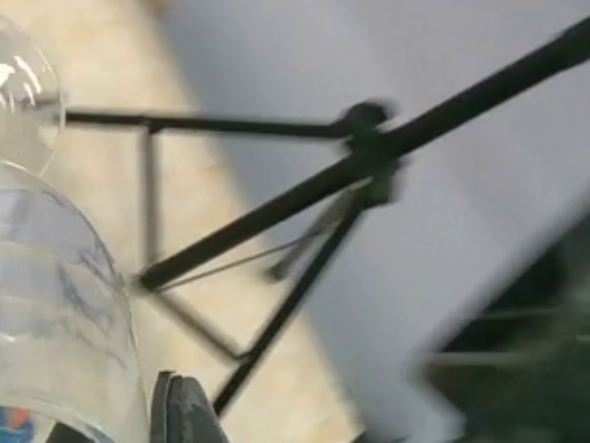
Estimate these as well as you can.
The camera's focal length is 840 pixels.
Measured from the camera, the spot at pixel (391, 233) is 35.4 inches away.
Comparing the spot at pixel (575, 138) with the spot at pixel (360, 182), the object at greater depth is the spot at pixel (575, 138).
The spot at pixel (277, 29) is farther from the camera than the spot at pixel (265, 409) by 4.8 inches.
